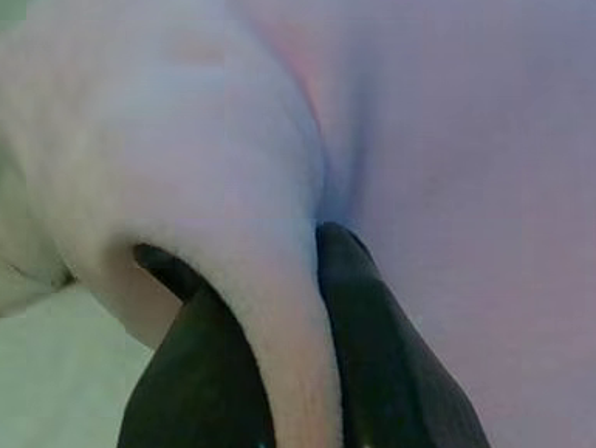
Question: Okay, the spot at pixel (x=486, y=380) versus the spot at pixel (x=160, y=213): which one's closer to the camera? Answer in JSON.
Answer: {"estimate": "spot at pixel (x=160, y=213)"}

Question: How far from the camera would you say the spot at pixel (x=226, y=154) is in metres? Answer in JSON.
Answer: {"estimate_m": 0.079}

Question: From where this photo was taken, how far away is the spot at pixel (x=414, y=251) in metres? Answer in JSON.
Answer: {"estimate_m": 0.108}

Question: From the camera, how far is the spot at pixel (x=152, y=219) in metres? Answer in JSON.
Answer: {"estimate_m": 0.072}

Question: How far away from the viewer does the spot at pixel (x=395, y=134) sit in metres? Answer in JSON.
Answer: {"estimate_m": 0.112}

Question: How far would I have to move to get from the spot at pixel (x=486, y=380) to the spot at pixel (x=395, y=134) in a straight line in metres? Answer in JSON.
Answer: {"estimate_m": 0.043}

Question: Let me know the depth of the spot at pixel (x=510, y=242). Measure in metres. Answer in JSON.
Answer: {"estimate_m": 0.111}

